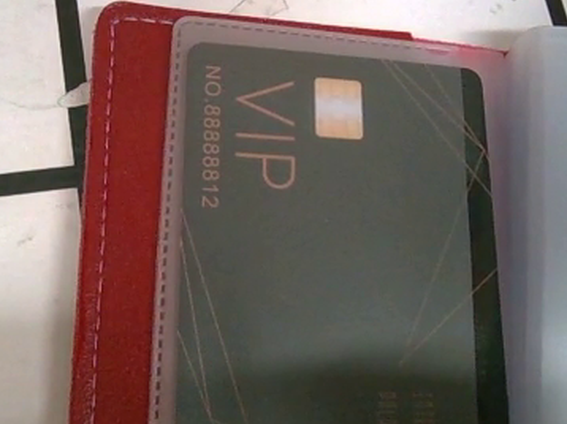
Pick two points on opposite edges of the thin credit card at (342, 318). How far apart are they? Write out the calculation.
Actual size ≈ 5.3 cm
Endpoints: (178, 318), (499, 318)
Size in pixels = 499 − 178 = 321 px
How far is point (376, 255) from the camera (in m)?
0.10
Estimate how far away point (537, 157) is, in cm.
10.7
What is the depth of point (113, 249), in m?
0.10
